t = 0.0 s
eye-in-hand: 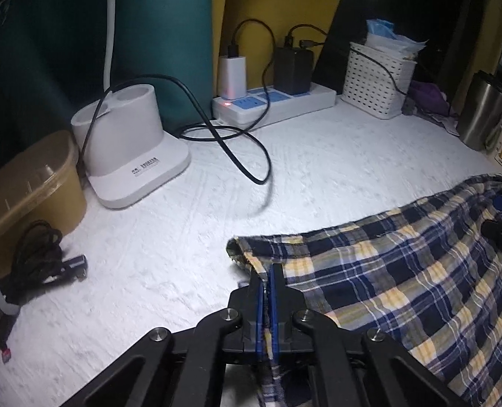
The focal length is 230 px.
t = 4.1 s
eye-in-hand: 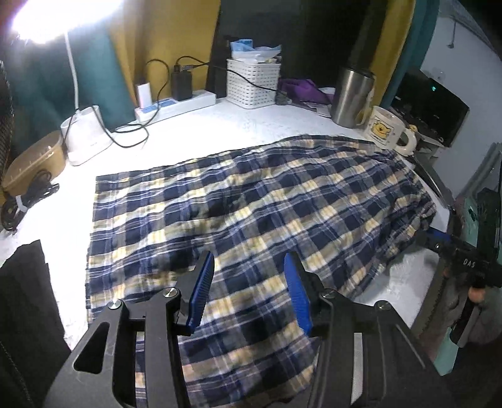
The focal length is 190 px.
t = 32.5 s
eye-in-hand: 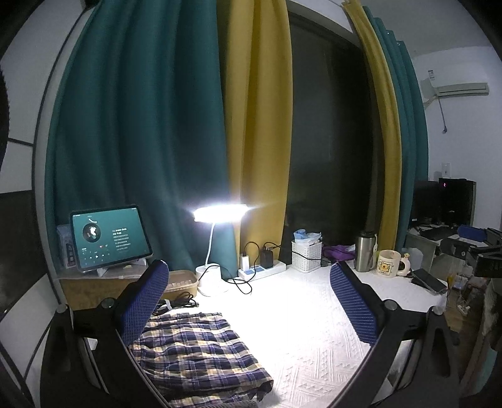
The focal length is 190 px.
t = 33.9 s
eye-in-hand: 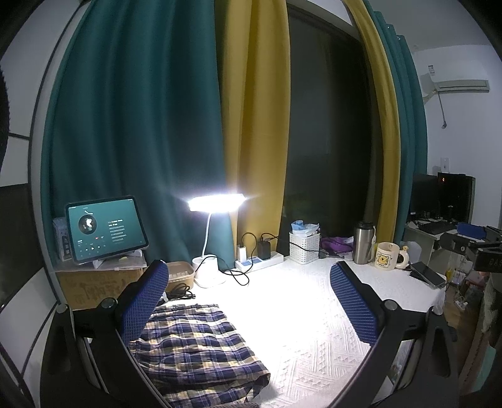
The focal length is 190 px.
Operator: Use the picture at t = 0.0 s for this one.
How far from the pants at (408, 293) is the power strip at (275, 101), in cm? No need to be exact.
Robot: roughly 26 cm
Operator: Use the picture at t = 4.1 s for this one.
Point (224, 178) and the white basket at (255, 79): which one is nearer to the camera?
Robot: I'd say point (224, 178).
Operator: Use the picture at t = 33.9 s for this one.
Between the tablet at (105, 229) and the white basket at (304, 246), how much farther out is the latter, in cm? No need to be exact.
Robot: It's 27 cm deeper.
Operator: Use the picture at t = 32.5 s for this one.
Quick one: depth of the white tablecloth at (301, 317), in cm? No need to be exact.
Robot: Roughly 45 cm.
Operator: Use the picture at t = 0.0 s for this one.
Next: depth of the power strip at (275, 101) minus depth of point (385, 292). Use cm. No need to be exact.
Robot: Approximately 15 cm.
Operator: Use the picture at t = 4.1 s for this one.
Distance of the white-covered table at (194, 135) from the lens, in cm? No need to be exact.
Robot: Roughly 32 cm.
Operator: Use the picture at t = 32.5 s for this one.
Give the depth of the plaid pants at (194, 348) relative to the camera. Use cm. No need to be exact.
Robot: It's 28 cm away.
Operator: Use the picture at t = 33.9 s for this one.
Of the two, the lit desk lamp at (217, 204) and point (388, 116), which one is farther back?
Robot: Point (388, 116) is more distant.
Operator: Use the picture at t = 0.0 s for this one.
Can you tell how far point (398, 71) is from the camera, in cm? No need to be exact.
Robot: Its depth is about 24 cm.
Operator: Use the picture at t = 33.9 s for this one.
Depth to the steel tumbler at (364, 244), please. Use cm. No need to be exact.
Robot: It's roughly 63 cm from the lens.
